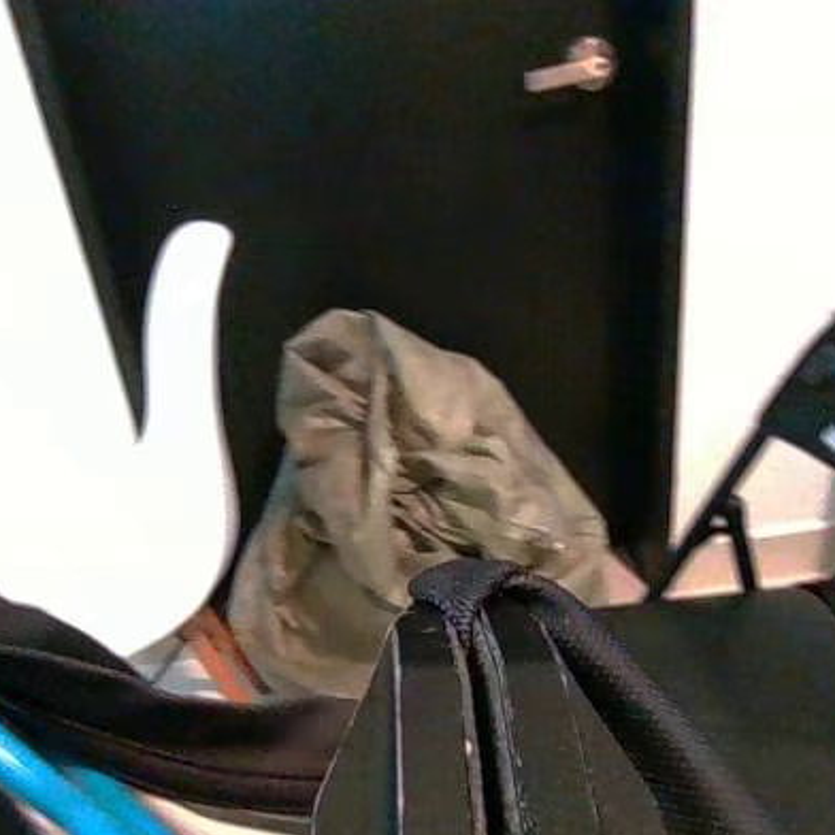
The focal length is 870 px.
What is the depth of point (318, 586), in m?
1.151
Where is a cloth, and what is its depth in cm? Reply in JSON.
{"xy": [414, 467], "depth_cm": 105.5}
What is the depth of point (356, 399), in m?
1.110
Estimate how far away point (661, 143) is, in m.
1.090
